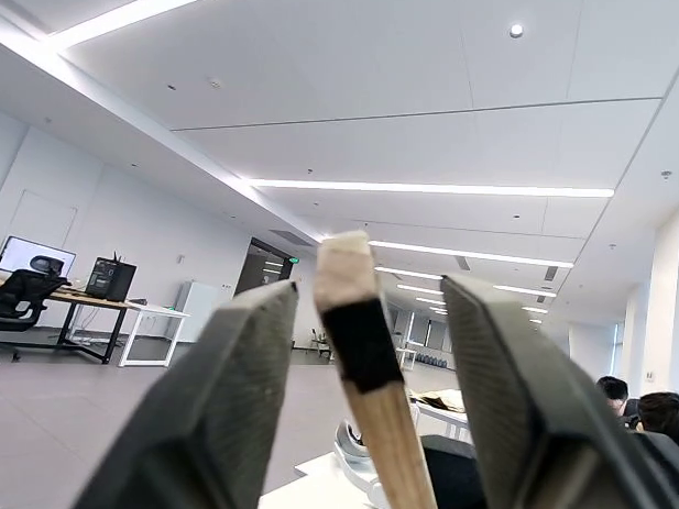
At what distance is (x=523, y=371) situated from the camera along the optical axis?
0.194 ft

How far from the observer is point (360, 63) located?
221.4 centimetres

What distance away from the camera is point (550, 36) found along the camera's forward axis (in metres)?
1.741

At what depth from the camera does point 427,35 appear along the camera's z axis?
193.2 cm

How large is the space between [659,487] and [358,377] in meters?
0.060

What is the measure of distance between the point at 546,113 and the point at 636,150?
703mm

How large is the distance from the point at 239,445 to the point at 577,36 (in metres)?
2.343

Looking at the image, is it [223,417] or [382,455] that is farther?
[382,455]

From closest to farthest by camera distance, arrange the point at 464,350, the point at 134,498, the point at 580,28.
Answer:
the point at 134,498 → the point at 464,350 → the point at 580,28

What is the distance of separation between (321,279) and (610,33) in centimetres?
231.5

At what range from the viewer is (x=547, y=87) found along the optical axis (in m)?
2.004

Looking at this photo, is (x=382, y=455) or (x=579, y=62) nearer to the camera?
(x=382, y=455)

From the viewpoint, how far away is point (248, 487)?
65mm

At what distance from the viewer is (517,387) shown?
0.191 feet

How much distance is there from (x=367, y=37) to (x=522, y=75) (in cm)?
93.4

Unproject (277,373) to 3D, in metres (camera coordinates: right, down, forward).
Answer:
(-0.016, 0.031, 0.084)

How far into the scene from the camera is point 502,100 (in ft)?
7.124

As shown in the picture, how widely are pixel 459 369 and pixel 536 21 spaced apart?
221.9cm

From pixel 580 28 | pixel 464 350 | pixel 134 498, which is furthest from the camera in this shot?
pixel 580 28

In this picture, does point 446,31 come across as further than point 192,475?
Yes

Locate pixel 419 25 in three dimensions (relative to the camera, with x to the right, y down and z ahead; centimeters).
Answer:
(44.0, -124.8, 189.3)

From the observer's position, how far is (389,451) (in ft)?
0.289

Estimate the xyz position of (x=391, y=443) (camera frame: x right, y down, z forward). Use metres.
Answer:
(0.014, 0.052, 0.089)
